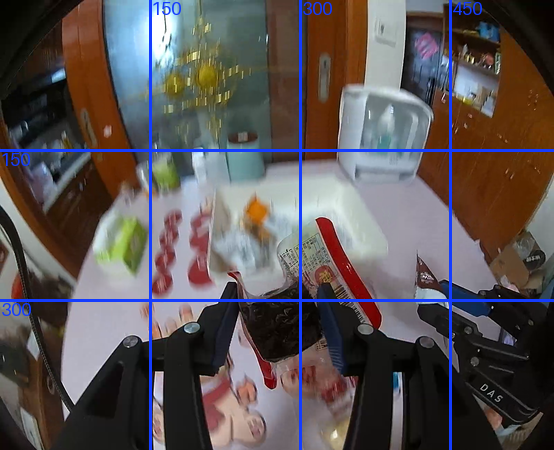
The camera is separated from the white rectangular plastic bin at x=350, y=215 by 19.2in.
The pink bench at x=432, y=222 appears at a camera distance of 20.1in.
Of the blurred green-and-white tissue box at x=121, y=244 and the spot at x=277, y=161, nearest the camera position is the blurred green-and-white tissue box at x=121, y=244.
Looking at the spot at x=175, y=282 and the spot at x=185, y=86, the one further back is the spot at x=185, y=86.
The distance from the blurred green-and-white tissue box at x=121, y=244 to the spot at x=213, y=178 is 12.9in.
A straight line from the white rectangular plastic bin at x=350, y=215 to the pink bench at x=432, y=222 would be 11.6in long.
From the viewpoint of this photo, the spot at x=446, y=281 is 5.6in away.
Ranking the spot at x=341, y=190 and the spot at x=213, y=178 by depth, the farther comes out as the spot at x=213, y=178.
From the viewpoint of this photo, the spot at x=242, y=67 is 18.7in away.
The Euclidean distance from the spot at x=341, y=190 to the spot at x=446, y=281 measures 15.9in.
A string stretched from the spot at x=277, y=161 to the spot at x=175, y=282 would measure 21.7in.
